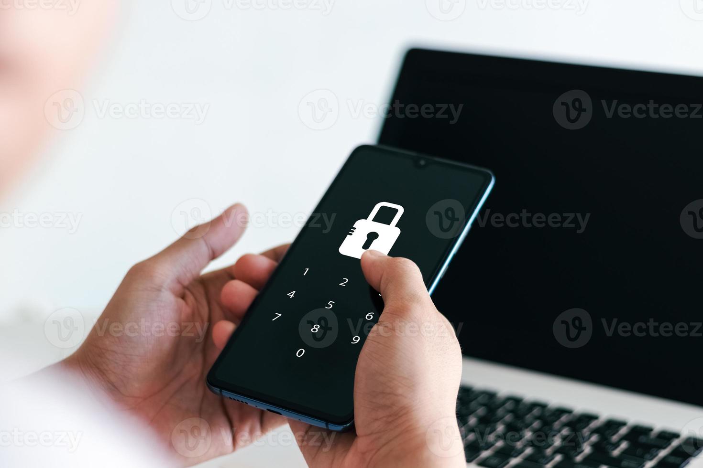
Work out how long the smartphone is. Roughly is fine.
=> 156 millimeters
